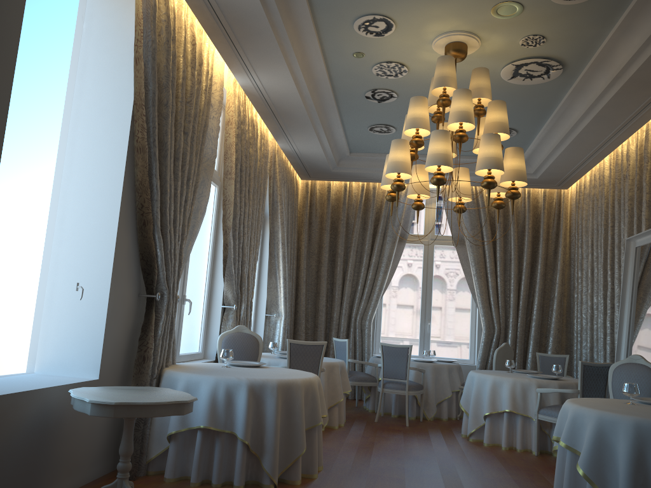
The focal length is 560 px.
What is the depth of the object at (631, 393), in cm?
458.5
